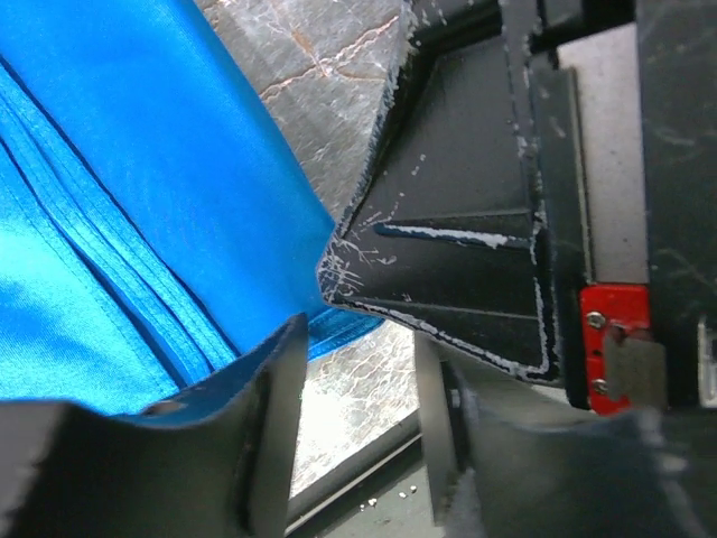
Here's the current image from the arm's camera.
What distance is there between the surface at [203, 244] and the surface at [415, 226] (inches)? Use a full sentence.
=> A straight line from the surface at [203, 244] to the surface at [415, 226] would be 4.0 inches long.
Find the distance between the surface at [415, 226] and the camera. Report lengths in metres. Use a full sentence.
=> Measured from the camera, the surface at [415, 226] is 0.102 metres away.
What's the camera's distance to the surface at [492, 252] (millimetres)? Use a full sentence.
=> Along the camera's viewing axis, the surface at [492, 252] is 88 millimetres out.
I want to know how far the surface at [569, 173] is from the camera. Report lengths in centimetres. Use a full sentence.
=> The surface at [569, 173] appears at a camera distance of 6.6 centimetres.
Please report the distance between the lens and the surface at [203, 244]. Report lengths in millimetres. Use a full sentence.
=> The camera is separated from the surface at [203, 244] by 170 millimetres.
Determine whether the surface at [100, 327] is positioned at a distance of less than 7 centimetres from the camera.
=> no
